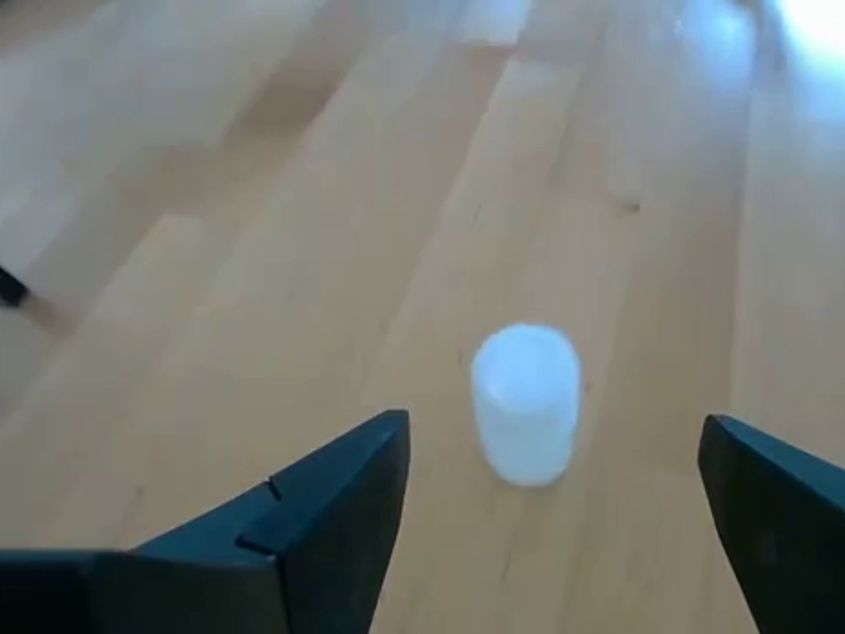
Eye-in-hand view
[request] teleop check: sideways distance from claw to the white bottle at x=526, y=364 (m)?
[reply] 0.003 m left
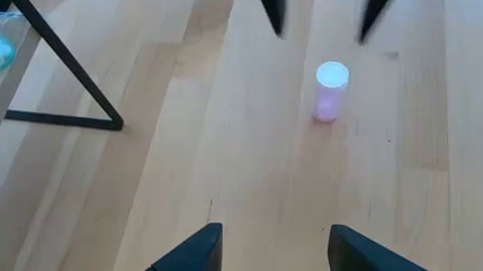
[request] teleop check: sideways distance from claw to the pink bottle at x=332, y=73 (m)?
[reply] 0.063 m right
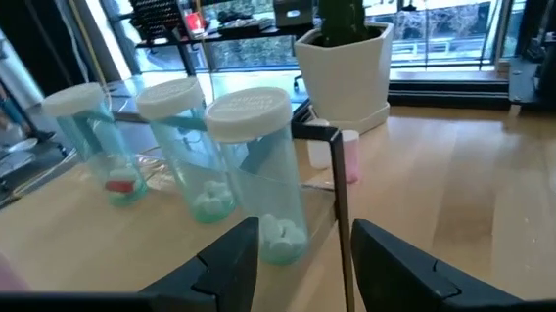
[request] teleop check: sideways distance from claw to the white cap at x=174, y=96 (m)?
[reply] 0.050 m left
